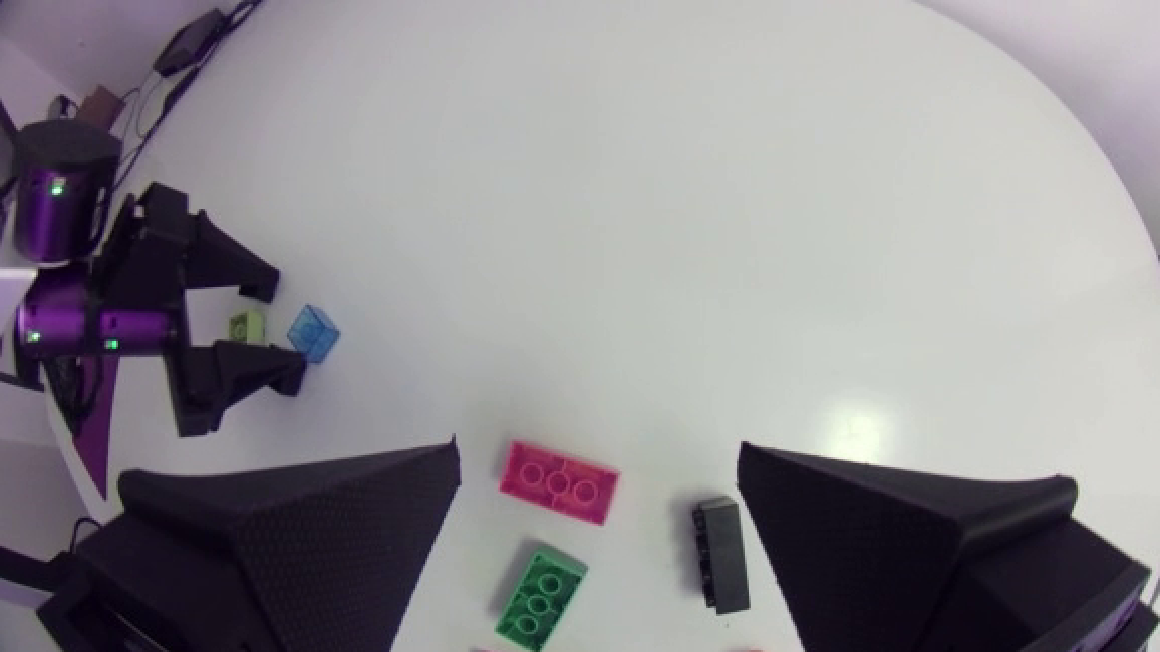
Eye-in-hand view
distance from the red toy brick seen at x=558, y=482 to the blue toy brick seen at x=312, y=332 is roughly 0.212 m
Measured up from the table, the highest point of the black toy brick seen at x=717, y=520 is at 0.031 m.
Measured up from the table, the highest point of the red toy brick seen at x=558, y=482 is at 0.023 m.
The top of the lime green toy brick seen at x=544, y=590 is 0.023 m above the table.
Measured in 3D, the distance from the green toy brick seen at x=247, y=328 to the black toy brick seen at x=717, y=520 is 0.378 m.
